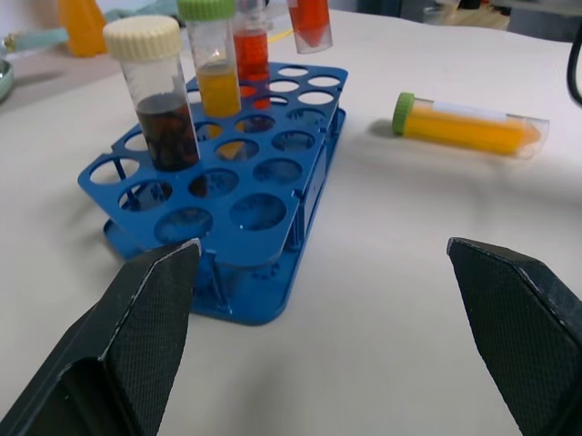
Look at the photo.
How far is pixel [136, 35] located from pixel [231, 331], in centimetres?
roughly 14.5 cm

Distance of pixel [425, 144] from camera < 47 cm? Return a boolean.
True

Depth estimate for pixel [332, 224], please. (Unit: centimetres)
Pixel [332, 224] sits about 23.8 cm away.

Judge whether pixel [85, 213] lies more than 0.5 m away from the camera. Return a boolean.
False

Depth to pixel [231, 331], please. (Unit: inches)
It's 7.1 in away.

